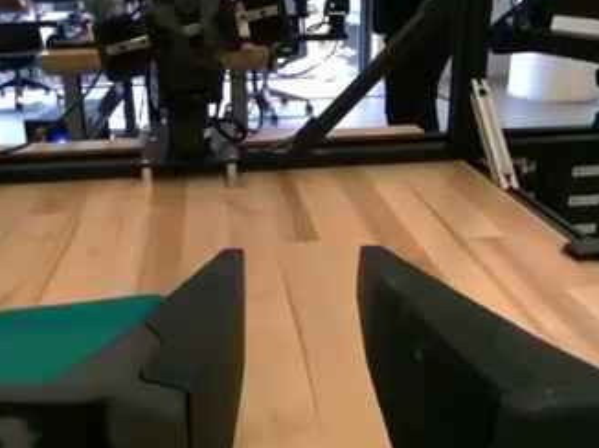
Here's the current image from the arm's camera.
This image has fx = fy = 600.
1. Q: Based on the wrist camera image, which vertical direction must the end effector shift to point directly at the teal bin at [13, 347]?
down
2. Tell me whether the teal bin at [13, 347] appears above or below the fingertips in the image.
below
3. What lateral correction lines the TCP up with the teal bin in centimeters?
left 15.0 centimetres
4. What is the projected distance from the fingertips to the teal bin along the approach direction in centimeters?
19.3 centimetres
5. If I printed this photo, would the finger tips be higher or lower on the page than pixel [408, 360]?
higher
